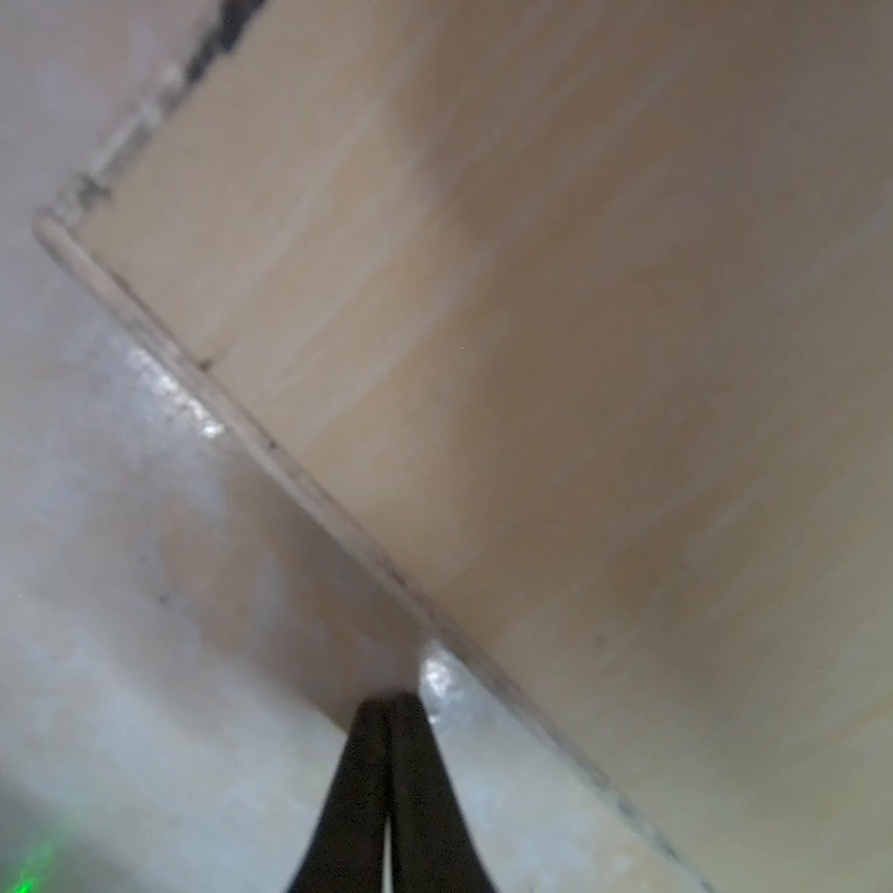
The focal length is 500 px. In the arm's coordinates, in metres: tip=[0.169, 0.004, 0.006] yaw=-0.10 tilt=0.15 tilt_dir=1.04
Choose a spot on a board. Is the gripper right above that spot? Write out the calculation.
Board: pixel (622, 295)
Going straight down, the gripper lands at: (384, 725)
Gap right in the picture ≈ 0.033 m
Gap up in the picture ≈ 0.074 m
Picture right, in the arm's axes = (cos(yaw), sin(yaw)) = (cos(-0.10), sin(-0.10)) = (0.995, -0.100)
Picture up, in the arm's axes = (-sin(yaw), cos(yaw)) = (0.100, 0.995)
Move = gap right * picture right + gap up * picture up = 0.033 * (0.995, -0.100) + 0.074 * (0.100, 0.995) = (0.040, 0.070) m
New position = tip + move = (0.169, 0.004) + (0.040, 0.070) = (0.209, 0.074) m
Distance to move = sqrt(0.040^2 + 0.070^2) = 0.081 m
Lined up (within 0.02 m)? 0.081 >= 0.02, so no
